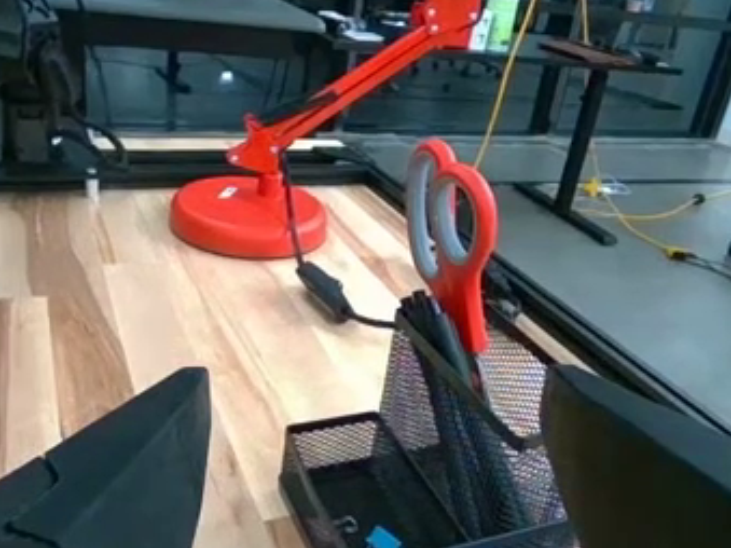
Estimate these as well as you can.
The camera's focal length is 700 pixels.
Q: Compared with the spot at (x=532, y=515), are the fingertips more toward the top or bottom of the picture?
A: top
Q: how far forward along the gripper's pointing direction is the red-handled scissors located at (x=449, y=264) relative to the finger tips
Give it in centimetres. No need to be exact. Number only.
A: 23
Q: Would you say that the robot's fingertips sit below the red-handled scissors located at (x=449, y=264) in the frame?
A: yes
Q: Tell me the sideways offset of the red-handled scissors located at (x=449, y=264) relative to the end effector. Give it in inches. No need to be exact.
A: right 2
